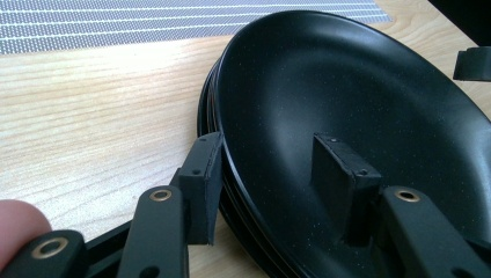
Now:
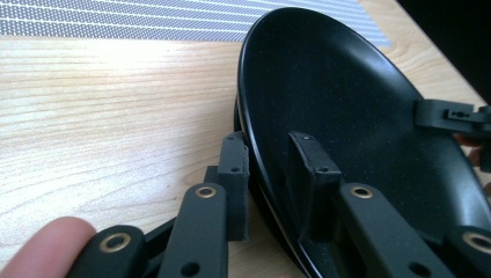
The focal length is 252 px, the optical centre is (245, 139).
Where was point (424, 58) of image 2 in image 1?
[431, 29]
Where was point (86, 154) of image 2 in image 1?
[43, 172]
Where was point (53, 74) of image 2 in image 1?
[9, 93]
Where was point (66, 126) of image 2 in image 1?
[22, 145]
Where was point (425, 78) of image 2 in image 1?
[432, 50]
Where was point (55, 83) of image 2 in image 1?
[10, 102]
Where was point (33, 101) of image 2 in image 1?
out of view
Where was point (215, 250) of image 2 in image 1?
on the gripper
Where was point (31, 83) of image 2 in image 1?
out of view
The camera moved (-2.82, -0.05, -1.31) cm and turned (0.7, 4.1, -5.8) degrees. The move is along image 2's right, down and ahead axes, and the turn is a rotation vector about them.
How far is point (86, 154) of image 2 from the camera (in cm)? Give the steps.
Match in image 1: (43, 172)
Lens distortion: small
With the camera's turn undone = (43, 172) rotated by (-0.7, -4.1, 5.8) degrees = (9, 154)
Parallax in x = 9 - 86 = -77 px
Pixels from centre = 9 - 245 = -236 px
Depth = (focal length * move right - pixels from centre * move ahead) / parallax = (252 * (-2.82) - (-236) * (-1.31)) / (-77) = (-710.64 - 309.16) / (-77) = -1019.8 / (-77) = 13.2 cm
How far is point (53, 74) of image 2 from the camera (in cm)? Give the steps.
Match in image 1: (9, 93)
Lens distortion: small
With the camera's turn undone = (9, 93) rotated by (-0.7, -4.1, 5.8) degrees = (-20, 67)
Parallax in x = -20 - 53 = -73 px
Pixels from centre = -20 - 245 = -265 px
Depth = (focal length * move right - pixels from centre * move ahead) / parallax = (252 * (-2.82) - (-265) * (-1.31)) / (-73) = (-710.64 - 347.15) / (-73) = -1057.79 / (-73) = 14.5 cm
